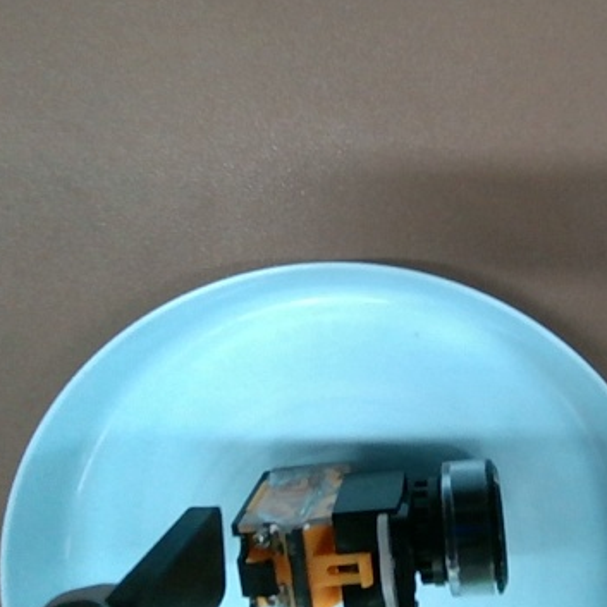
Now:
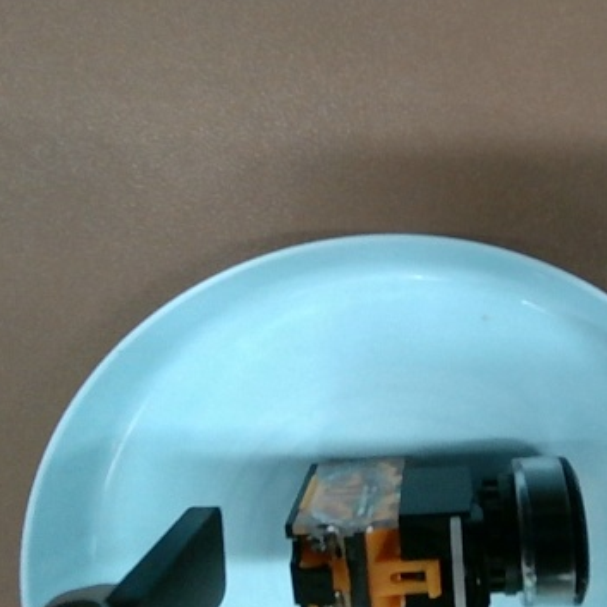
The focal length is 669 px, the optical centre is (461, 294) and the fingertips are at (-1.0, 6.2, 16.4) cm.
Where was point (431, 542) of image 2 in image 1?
[362, 537]
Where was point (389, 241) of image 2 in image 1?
[327, 269]
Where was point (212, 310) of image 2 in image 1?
[168, 334]
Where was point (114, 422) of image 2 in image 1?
[83, 435]
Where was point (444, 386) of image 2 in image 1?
[382, 396]
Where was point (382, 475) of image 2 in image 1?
[327, 479]
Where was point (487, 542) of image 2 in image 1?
[412, 536]
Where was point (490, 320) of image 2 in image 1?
[422, 336]
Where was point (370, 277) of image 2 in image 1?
[312, 301]
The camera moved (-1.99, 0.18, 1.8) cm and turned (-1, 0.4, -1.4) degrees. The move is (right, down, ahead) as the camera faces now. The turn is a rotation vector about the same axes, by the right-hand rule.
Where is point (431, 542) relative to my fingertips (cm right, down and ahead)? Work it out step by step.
Match in image 1: (362, 537)
Lens distortion: small
Without the rotation = (362, 537) rotated by (1, -0.4, 1.4) degrees = (352, 522)
Parallax in x = 352 - 431 = -79 px
Pixels from centre = 352 - 461 = -109 px
Depth = (focal length * move right - pixels from centre * move ahead) / parallax = (669 * (-1.99) - (-109) * 1.8) / (-79) = (-1331.31 - (-196.2)) / (-79) = -1135.11 / (-79) = 14.4 cm
Right of the camera = (x - centre x) * depth / focal length = (431 - 461) * 14.4 / 669 = -0.6 cm
Down from the camera = (y - centre y) * depth / focal length = (542 - 294) * 14.4 / 669 = 5.3 cm
Offset = (right, down, depth) - fingertips = (-0.6, 5.3, 14.4) - (-1.0, 6.2, 16.4) = (0.4, -0.9, -2.0) cm
Between the fingers? maybe
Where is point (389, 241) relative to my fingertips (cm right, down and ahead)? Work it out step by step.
Match in image 1: (327, 269)
Lens distortion: small
Without the rotation = (327, 269) rotated by (1, -0.4, 1.4) degrees = (323, 254)
Parallax in x = 323 - 389 = -66 px
Pixels from centre = 323 - 461 = -138 px
Depth = (focal length * move right - pixels from centre * move ahead) / parallax = (669 * (-1.99) - (-138) * 1.8) / (-66) = (-1331.31 - (-248.4)) / (-66) = -1082.91 / (-66) = 16.4 cm
Right of the camera = (x - centre x) * depth / focal length = (389 - 461) * 16.4 / 669 = -1.8 cm
Down from the camera = (y - centre y) * depth / focal length = (241 - 294) * 16.4 / 669 = -1.3 cm
Offset = (right, down, depth) - fingertips = (-1.8, -1.3, 16.4) - (-1.0, 6.2, 16.4) = (-0.8, -7.5, 0.0) cm
Between the fingers? no
